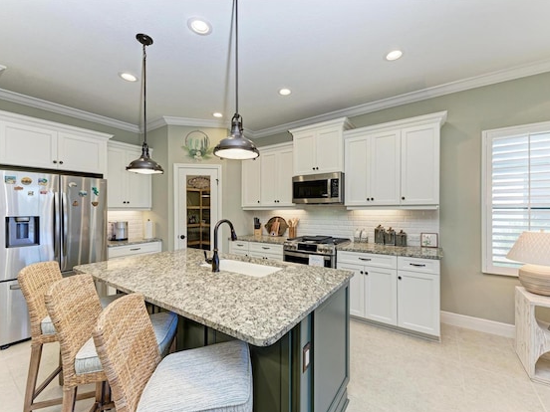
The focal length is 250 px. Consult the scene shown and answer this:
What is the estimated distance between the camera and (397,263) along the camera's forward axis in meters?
2.78

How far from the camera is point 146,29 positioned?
2149mm

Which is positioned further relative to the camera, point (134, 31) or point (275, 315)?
point (134, 31)

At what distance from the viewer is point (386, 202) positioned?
3.14 metres

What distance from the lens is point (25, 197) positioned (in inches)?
111

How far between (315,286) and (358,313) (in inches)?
74.8

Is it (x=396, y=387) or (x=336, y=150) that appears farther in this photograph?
(x=336, y=150)

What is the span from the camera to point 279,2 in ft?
6.02

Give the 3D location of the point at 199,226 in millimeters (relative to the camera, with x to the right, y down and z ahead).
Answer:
(-1262, 347, 4306)

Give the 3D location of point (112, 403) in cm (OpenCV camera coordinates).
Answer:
(-102, 124, 161)

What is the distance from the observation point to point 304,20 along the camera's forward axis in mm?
1999

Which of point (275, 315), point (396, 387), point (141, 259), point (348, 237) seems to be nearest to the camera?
point (275, 315)

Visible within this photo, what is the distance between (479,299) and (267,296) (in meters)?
2.86

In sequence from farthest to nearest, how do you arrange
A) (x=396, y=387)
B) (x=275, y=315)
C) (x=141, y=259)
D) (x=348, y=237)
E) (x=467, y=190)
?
1. (x=348, y=237)
2. (x=467, y=190)
3. (x=141, y=259)
4. (x=396, y=387)
5. (x=275, y=315)

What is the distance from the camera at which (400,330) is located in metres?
2.81

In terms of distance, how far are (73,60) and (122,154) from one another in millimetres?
1749

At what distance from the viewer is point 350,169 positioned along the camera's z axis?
3.42 m

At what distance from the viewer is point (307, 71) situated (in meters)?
2.73

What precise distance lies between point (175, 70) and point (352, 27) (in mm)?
1834

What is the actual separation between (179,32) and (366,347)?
3432mm

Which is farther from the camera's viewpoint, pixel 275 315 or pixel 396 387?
pixel 396 387

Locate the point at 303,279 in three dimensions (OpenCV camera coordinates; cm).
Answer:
(20, 50, 171)

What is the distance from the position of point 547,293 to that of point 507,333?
86 cm
